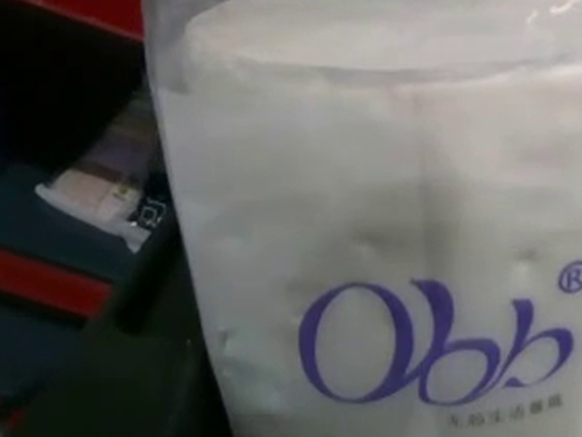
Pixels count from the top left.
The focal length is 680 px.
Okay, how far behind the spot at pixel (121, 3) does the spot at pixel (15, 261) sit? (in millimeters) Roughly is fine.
by 384 mm

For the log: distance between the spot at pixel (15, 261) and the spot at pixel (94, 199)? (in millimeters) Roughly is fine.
Around 96 mm.

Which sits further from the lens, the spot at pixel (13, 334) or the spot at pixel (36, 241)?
The spot at pixel (13, 334) is further.

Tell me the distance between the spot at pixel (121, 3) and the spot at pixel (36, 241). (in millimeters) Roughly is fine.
Looks like 433 mm.

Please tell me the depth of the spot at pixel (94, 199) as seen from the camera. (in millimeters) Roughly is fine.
It's 692 mm away.

